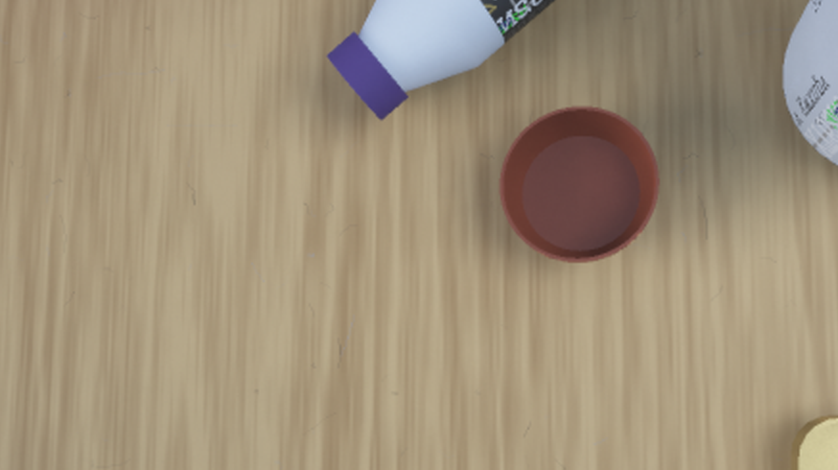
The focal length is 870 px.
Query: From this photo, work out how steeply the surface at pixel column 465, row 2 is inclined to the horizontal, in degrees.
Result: 32°.
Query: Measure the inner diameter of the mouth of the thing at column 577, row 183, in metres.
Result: 0.051 m.
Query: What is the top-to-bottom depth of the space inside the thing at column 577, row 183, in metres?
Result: 0.017 m.
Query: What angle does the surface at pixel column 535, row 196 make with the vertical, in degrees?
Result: 90°.
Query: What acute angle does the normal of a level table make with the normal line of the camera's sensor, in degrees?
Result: 15°.
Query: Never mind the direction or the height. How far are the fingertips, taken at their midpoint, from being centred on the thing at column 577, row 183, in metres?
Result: 0.086 m.
